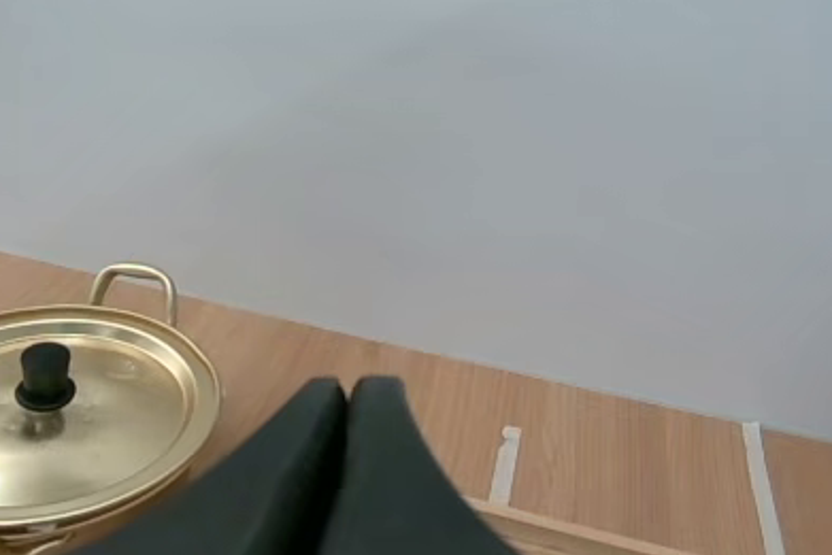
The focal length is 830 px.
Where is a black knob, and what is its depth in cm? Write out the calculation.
Pixel: (45, 390)
Endpoints: (45, 343), (45, 411)
Span in the image = 411 - 343 = 68 px
True span: about 3.5 cm
Depth = focal length * true span / span in the image = 830 * 3.5 / 68 = 42.7 cm
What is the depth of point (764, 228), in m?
0.513
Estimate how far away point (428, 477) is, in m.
0.085
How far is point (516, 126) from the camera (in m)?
0.517
